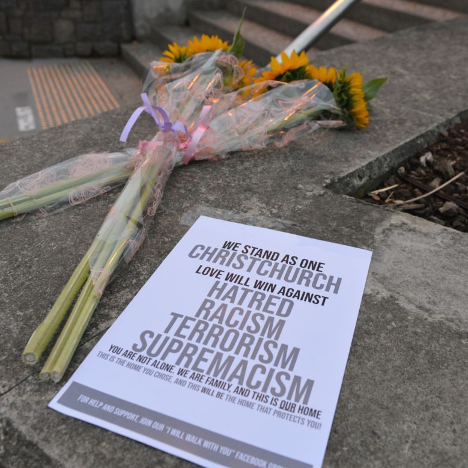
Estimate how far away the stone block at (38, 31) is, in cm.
421.1
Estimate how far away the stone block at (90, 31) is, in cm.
431.2
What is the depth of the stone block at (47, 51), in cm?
431.6
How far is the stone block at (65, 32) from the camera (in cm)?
426.6
